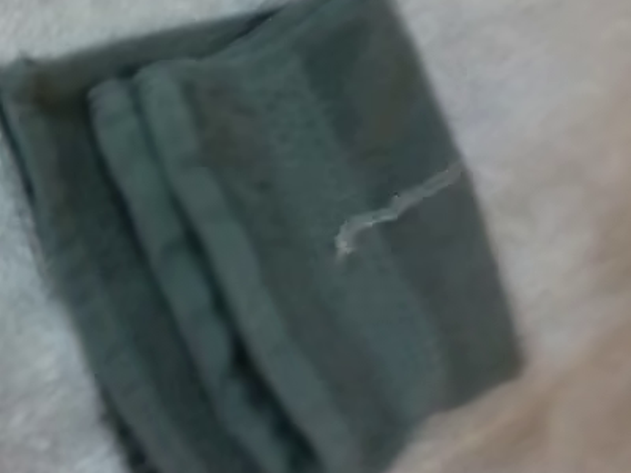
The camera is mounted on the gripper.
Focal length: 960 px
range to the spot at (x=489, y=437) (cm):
34.7
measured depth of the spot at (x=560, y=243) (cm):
38.2
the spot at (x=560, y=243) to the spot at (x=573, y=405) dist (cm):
6.3
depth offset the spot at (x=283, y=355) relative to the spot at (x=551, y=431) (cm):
-9.4
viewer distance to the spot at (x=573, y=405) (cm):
37.4
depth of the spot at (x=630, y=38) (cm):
42.5
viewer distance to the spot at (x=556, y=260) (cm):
38.0
